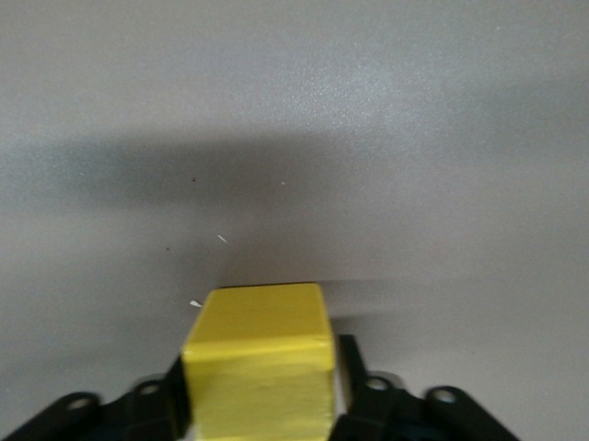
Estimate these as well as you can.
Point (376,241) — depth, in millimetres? Around 161 mm
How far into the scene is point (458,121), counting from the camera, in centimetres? Around 15 cm
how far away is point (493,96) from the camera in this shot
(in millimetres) Around 147 mm
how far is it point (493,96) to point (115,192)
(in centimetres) Around 17 cm
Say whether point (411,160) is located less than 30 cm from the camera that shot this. Yes
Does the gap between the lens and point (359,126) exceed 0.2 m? No
